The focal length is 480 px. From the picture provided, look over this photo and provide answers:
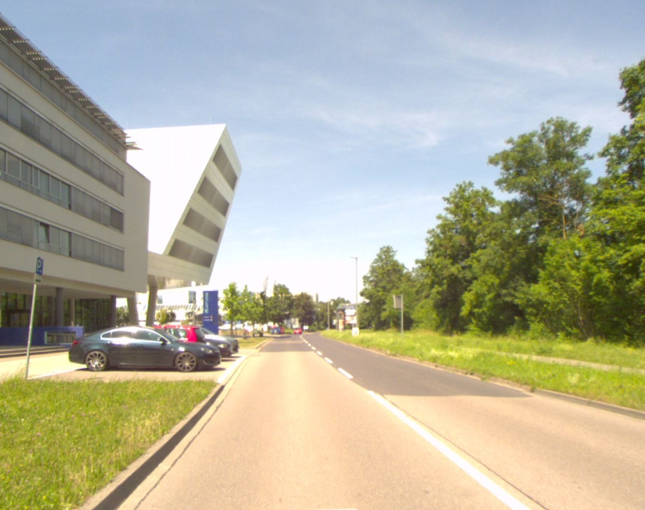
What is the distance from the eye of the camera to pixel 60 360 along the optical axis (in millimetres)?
19609

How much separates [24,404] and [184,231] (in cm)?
5124

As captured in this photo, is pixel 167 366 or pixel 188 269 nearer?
pixel 167 366

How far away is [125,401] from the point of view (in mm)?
8804

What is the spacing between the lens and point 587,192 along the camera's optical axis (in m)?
40.3

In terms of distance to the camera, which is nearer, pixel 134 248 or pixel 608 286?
pixel 608 286

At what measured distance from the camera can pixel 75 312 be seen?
46793 millimetres

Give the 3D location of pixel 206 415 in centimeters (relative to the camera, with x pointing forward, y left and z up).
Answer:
(838, 212, -291)

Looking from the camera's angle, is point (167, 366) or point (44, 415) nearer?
point (44, 415)

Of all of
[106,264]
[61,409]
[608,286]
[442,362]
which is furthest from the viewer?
[106,264]

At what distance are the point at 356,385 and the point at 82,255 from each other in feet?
96.0

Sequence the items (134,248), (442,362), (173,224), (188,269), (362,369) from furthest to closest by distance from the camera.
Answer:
(188,269), (173,224), (134,248), (442,362), (362,369)

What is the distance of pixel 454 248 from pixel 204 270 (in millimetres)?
33693

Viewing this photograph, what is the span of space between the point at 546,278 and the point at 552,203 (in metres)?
5.78

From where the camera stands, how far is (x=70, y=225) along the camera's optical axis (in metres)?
33.2

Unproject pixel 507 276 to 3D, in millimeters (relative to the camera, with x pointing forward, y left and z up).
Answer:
(41053, -15249, -2047)

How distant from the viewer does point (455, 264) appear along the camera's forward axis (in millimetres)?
52231

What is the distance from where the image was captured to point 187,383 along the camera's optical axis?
11.3m

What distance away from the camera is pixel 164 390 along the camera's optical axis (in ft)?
33.3

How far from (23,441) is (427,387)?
8822 millimetres

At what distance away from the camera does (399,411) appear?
840cm

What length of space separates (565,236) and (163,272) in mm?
42037

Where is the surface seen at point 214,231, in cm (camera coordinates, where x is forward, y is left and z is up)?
(6708, 1494, 299)
